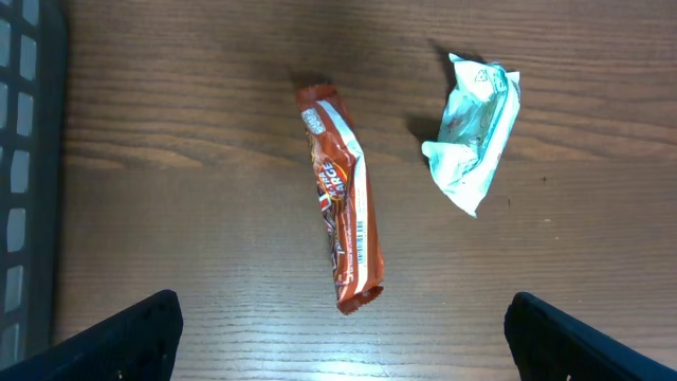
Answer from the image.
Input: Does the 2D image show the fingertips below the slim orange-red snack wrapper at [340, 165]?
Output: yes
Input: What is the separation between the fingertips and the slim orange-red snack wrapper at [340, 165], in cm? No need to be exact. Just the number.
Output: 17
